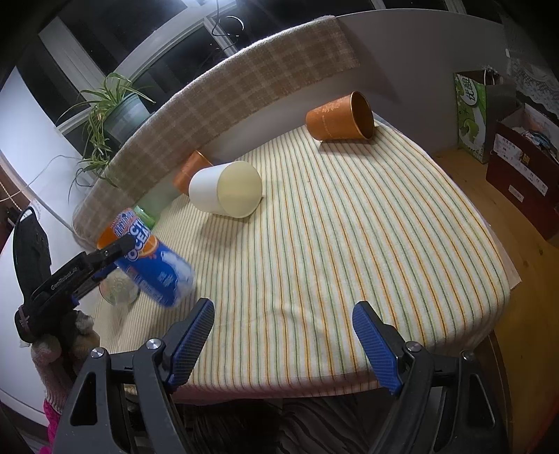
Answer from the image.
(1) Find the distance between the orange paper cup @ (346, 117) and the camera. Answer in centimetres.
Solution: 22.9 cm
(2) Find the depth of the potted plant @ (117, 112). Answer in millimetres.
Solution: 376 mm
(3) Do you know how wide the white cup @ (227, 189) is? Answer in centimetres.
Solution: 6.3 cm
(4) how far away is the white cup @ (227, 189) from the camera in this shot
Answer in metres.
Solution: 0.251 m
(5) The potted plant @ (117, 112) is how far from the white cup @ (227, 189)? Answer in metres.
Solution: 0.494 m
